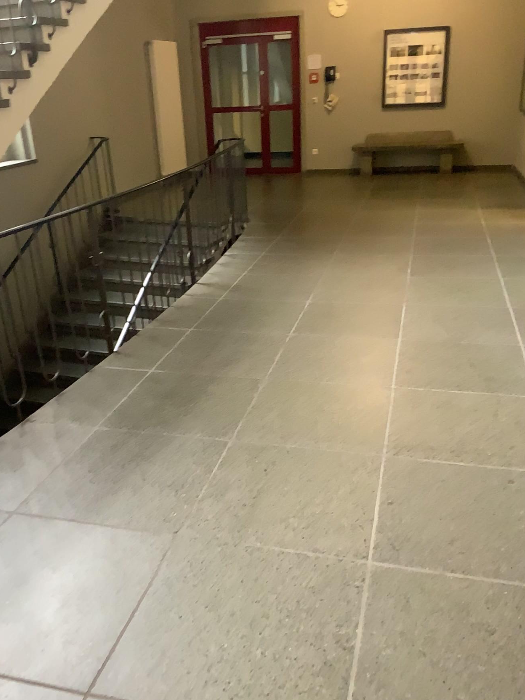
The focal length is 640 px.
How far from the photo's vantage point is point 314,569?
2.12 meters

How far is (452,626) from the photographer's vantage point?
188 cm

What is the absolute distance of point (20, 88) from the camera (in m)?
4.08

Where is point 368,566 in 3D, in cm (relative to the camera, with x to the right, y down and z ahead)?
(35, 72, 212)

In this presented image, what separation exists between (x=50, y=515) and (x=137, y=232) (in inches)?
87.8

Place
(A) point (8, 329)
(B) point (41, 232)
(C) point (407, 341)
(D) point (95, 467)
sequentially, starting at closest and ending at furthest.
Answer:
(D) point (95, 467) → (A) point (8, 329) → (B) point (41, 232) → (C) point (407, 341)

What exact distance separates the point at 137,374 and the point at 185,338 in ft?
1.91

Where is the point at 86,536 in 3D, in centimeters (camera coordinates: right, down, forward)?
(-65, 68, 233)

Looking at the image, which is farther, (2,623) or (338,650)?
(2,623)

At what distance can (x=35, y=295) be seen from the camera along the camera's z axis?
3356mm

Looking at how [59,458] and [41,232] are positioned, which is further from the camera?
[41,232]

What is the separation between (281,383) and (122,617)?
171 centimetres

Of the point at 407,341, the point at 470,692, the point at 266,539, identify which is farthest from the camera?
the point at 407,341

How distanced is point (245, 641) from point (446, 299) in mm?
3361

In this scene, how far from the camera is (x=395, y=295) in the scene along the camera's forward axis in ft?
15.6

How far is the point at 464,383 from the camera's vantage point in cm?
337

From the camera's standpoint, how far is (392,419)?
3040mm

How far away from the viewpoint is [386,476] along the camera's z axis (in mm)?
2609

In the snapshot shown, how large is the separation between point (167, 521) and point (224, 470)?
39 centimetres

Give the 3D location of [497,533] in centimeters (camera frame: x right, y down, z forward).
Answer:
(83, 64, 225)

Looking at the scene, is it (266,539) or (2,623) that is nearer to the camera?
(2,623)

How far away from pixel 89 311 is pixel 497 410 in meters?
2.32

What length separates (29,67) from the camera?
13.6 feet
